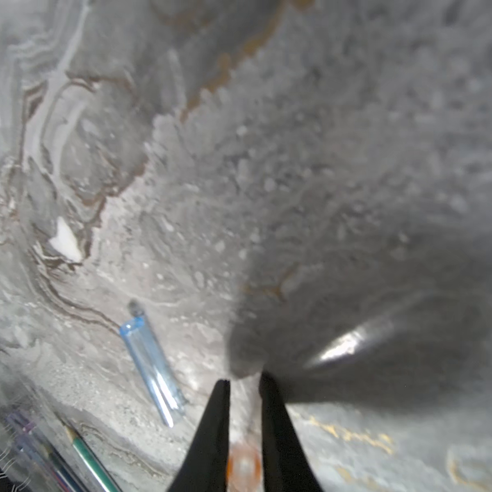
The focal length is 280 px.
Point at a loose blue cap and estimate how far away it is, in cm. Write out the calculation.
Pixel: (153, 361)
Opposite edges: (130, 319), (176, 415)
Apparent size = √((176 - 130)² + (415 - 319)²) = 106 px
Actual size ≈ 4.8 cm
Distance from the camera = focal length · actual size / apparent size = 280 · 4.8 / 106 = 12.7 cm
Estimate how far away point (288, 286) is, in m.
0.07
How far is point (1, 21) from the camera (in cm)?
8.4
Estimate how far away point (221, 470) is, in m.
0.07
